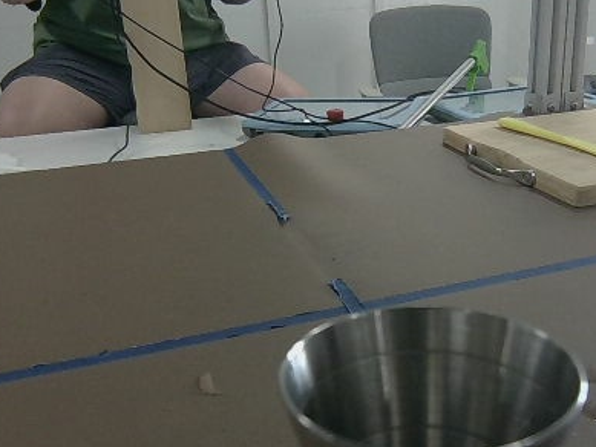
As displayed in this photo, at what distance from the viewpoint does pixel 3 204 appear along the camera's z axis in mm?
626

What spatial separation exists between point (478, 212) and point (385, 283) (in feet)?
0.474

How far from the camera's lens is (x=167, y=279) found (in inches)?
18.08

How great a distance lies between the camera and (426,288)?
41.8 centimetres

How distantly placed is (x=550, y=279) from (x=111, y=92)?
1.326m

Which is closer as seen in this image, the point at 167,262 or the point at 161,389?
the point at 161,389

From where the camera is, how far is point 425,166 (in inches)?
26.02

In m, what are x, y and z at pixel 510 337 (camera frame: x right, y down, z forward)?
(0.059, 0.032, 0.193)

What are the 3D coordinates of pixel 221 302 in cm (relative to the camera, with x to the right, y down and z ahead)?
(-4.4, 4.6, 42.1)

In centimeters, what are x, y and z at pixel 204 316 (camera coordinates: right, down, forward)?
(-5.2, 5.2, 40.8)

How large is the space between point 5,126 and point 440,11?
61.92 inches

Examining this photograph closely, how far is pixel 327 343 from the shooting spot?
0.199 meters

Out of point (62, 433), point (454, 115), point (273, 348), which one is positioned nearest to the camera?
point (62, 433)

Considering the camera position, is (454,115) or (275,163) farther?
(454,115)

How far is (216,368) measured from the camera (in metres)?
0.353

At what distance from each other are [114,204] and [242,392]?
1.043 feet

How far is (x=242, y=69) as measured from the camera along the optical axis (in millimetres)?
1596

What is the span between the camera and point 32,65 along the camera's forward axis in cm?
155.1

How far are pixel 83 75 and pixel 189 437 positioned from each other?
1363 millimetres

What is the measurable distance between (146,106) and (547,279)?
3.340 feet

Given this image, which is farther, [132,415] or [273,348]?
[273,348]

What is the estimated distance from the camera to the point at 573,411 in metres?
0.160

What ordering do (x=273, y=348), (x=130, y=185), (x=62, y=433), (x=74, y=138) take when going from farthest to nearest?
(x=74, y=138) → (x=130, y=185) → (x=273, y=348) → (x=62, y=433)
